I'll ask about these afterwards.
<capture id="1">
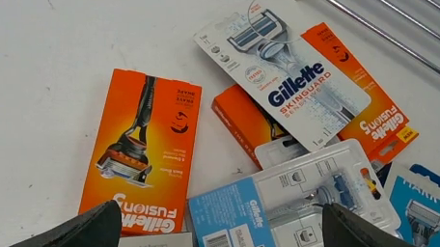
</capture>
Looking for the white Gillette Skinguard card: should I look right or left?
right
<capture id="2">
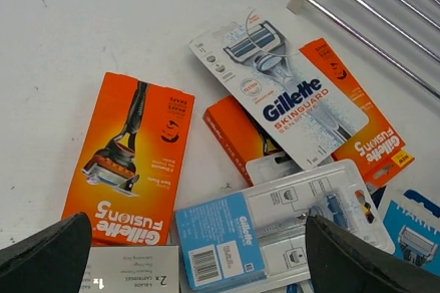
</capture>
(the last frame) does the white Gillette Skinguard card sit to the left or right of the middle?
right
